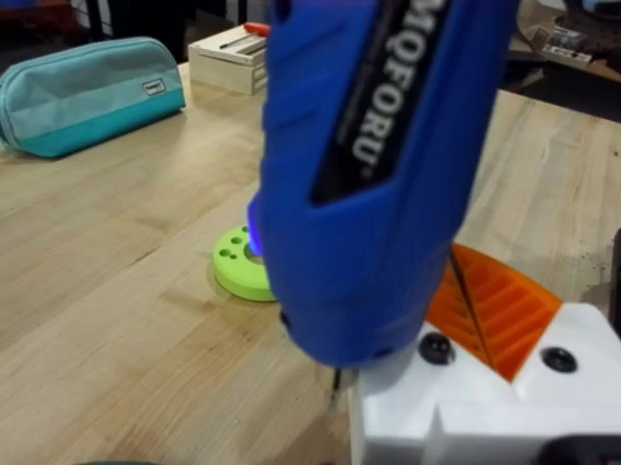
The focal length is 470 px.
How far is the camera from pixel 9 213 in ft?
1.479

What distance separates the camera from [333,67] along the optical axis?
0.084 meters

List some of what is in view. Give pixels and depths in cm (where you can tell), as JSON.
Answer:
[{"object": "holder", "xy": [489, 386]}, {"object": "green round disc", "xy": [238, 264], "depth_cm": 39.4}, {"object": "teal pouch", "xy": [84, 89], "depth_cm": 54.3}]

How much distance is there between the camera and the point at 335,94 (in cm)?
8.4

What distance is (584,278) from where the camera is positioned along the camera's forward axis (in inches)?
17.90

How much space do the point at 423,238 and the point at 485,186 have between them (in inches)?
20.87

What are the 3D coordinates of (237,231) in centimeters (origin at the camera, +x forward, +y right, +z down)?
(42.7, -6.5, -0.1)

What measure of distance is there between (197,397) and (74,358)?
9.2cm

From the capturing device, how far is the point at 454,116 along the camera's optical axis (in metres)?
0.084

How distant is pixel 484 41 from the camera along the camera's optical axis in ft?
0.261

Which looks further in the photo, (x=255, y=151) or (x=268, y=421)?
(x=255, y=151)

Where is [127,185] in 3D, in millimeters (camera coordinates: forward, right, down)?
(506, -192, -50)

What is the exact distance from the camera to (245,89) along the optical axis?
730mm

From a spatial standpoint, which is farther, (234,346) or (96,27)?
(96,27)

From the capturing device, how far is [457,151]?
0.287 ft

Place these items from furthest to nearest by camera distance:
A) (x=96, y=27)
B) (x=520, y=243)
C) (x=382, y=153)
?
1. (x=96, y=27)
2. (x=520, y=243)
3. (x=382, y=153)

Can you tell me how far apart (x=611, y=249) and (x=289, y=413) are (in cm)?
40.0

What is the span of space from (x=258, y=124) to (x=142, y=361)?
401 millimetres
